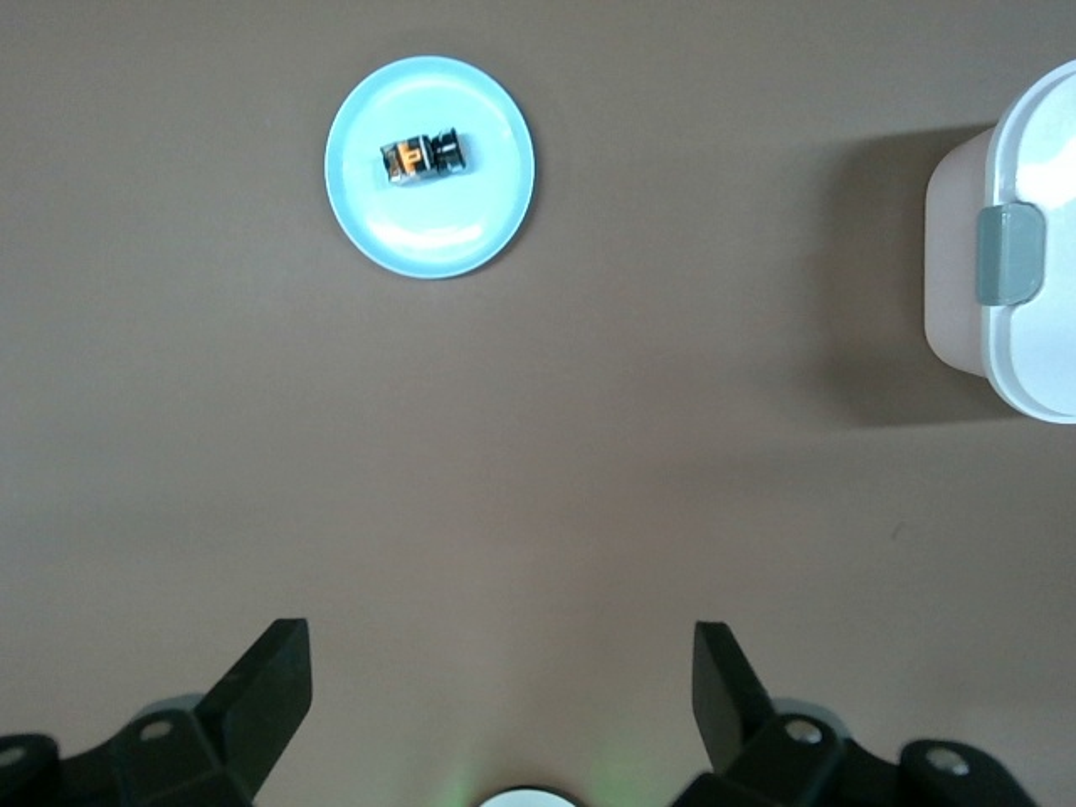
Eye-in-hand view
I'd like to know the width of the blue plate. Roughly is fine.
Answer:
I'd estimate 18 cm.
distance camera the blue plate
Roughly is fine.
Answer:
It's about 59 cm away.
